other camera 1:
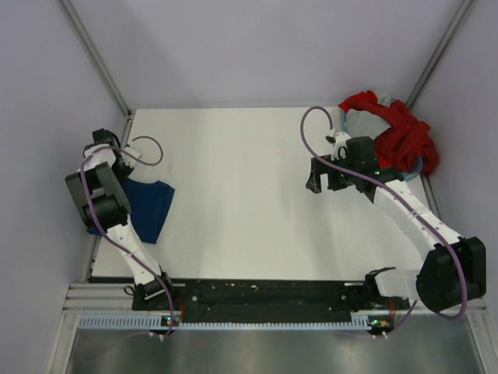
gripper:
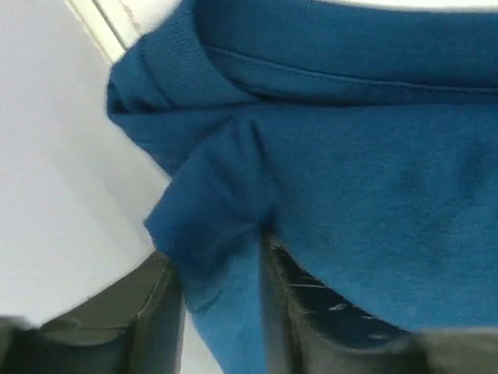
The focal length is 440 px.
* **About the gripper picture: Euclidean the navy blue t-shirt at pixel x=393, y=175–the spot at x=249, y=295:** 5.9 cm.
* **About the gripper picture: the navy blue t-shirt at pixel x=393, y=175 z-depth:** 11.6 cm.
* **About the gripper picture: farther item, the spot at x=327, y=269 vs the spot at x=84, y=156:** The spot at x=84, y=156.
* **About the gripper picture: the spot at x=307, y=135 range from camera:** 11.6 cm.
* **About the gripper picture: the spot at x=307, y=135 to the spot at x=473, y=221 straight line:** 4.8 cm.
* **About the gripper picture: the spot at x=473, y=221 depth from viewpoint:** 11.8 cm.
